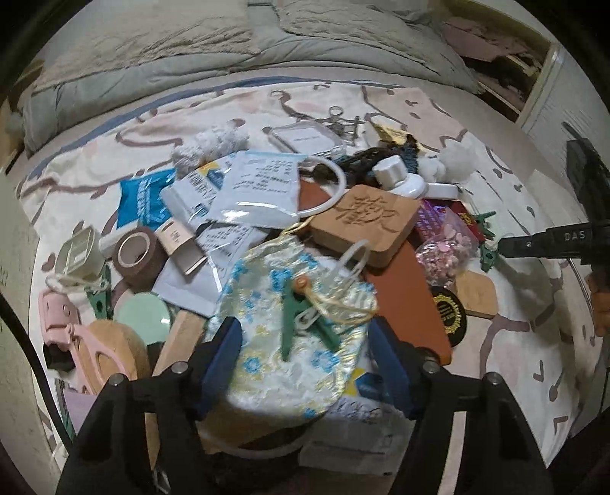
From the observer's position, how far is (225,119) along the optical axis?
262 millimetres

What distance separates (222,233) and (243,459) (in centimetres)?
14.3

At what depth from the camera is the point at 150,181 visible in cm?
17.7

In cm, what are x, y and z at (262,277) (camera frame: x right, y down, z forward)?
(-2.4, 1.0, 13.9)

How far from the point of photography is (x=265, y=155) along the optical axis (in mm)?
199

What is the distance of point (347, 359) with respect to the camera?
11.6 cm

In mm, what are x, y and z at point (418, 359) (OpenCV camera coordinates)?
(46, 39, 80)

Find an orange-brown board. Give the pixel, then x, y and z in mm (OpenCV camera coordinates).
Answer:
(412, 297), at (72, 24, 142)

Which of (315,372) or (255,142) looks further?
(255,142)

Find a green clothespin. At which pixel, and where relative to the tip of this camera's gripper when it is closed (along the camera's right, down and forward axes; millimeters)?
[291,315], offset (-6, -6, -6)

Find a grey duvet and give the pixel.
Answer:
(229, 46)

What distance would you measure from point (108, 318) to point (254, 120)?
28.2 cm

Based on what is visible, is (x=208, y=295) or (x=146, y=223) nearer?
(x=208, y=295)

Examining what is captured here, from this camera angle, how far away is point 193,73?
1.329 ft

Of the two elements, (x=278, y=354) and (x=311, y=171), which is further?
(x=311, y=171)

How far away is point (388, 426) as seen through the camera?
0.343ft

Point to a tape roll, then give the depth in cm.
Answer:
[137, 255], 14.1 cm

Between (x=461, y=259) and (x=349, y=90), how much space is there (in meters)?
0.35

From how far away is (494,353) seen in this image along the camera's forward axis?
14.1cm

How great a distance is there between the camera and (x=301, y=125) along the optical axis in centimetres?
26.2

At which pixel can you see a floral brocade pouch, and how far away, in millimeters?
(267, 379), 104 millimeters

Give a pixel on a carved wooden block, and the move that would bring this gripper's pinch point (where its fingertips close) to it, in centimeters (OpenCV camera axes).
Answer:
(366, 221), offset (4.6, -6.3, 3.0)

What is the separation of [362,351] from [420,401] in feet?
0.20
